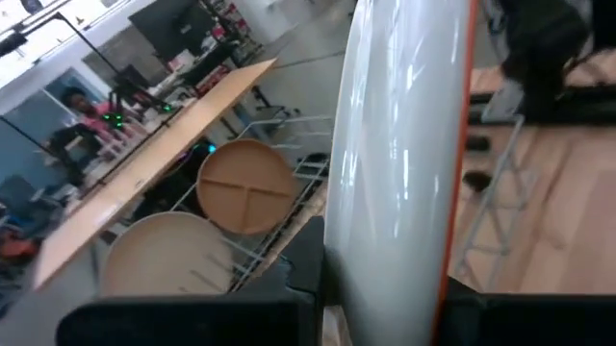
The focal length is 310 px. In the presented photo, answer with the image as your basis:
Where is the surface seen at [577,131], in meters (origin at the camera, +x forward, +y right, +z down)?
(0.448, 0.387, -0.065)

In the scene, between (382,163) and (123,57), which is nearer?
(382,163)

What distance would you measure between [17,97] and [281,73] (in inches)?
109.70

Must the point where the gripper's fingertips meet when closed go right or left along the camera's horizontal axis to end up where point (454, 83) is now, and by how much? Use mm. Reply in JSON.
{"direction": "right", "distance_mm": 20}

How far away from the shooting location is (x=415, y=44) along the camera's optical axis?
0.067 meters

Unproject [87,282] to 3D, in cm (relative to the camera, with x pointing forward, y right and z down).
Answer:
(307.1, -222.9, 105.9)

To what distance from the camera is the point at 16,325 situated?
10.542 feet

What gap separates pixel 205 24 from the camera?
2.718m

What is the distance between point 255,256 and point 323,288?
0.534m

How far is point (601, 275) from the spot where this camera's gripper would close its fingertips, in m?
0.370

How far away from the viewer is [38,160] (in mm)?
3786

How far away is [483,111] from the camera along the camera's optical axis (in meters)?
0.548

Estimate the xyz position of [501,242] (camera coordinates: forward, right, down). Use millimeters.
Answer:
(397, 245, 86)

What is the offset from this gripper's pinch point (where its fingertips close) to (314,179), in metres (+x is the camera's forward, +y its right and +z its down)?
(0.554, -0.003, -0.012)

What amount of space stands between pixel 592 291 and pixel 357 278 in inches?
14.96

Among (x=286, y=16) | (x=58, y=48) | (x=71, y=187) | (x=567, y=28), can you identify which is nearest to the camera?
(x=567, y=28)

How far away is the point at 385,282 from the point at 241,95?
2.010 metres

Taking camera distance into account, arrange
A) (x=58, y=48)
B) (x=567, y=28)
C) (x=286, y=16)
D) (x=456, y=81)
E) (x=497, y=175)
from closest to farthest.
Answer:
1. (x=456, y=81)
2. (x=567, y=28)
3. (x=497, y=175)
4. (x=58, y=48)
5. (x=286, y=16)

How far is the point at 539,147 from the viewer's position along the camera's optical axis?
1.518 feet

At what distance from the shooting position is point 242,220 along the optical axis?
1.890 feet

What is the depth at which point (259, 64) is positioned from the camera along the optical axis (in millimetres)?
2214

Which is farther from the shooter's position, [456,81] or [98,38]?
[98,38]

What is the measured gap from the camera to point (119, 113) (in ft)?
8.553

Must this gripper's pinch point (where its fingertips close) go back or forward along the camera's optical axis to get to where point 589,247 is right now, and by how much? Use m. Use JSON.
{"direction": "forward", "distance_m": 0.233}

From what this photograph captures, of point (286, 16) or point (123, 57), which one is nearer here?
point (123, 57)

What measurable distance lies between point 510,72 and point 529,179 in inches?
6.28

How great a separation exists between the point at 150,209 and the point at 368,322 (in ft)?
7.677
